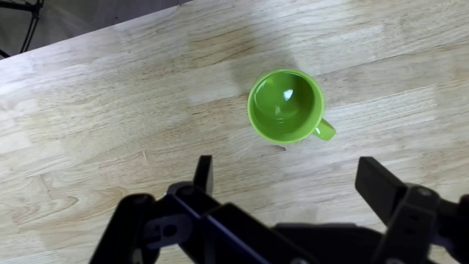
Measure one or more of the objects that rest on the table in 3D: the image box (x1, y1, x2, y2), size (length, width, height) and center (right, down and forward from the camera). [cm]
- green mug: [248, 69, 336, 143]; [10.1, 7.8, 9.4]; [7.0, -3.7, 34.7] cm

